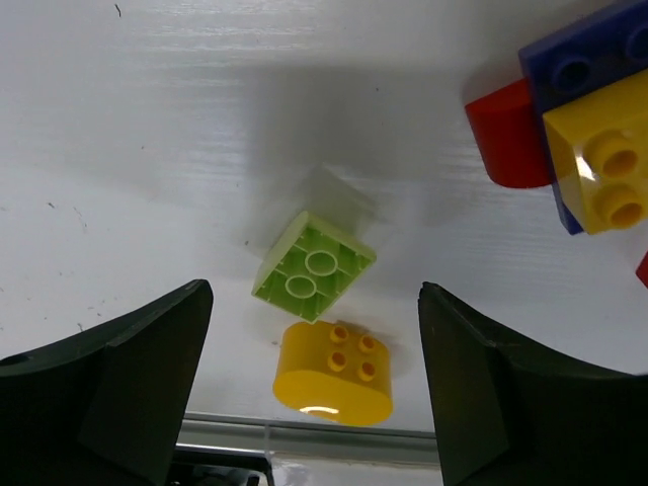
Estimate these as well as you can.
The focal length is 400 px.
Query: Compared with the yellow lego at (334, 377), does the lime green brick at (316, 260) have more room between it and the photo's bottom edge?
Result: yes
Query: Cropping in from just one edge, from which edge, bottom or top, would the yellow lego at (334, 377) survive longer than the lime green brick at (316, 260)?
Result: top
